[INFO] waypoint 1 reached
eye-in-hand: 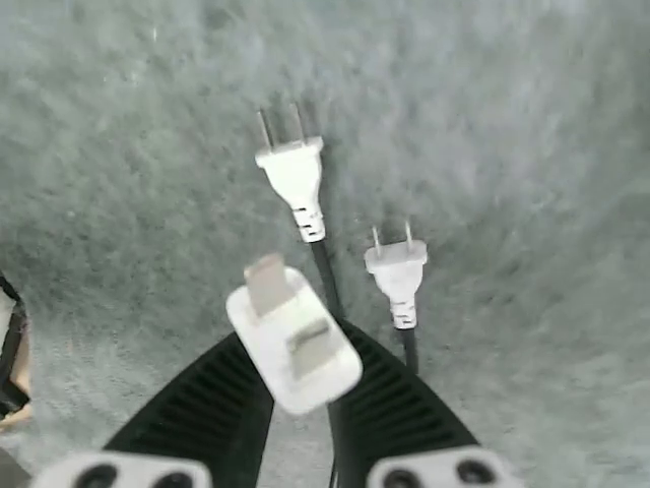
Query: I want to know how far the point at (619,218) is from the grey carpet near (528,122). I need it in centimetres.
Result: 6.3
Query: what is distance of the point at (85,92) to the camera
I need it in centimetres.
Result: 17.0
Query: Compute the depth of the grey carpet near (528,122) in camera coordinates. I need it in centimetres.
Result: 17.3
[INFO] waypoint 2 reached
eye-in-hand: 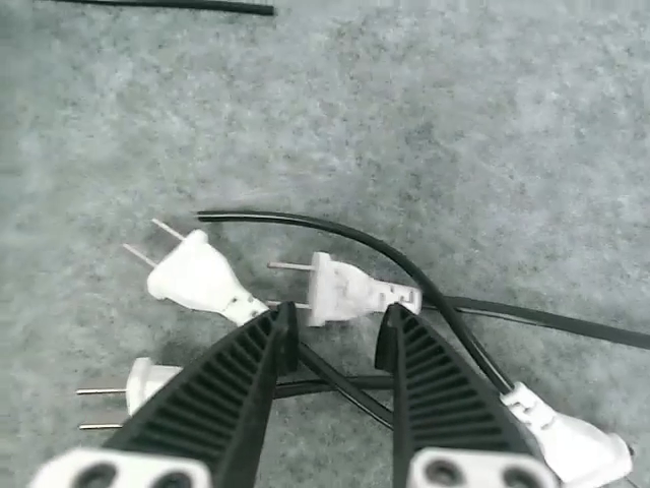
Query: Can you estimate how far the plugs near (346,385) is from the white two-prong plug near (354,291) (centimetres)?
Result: 3.1
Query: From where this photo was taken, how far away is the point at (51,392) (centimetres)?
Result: 14.8
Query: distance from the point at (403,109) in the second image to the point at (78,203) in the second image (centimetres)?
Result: 12.2
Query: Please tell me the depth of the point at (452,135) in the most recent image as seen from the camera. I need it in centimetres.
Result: 17.9
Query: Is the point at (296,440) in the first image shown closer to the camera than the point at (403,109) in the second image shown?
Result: no
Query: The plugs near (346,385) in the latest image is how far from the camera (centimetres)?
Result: 15.0
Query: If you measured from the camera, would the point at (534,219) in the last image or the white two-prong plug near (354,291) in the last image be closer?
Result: white two-prong plug near (354,291) in the last image
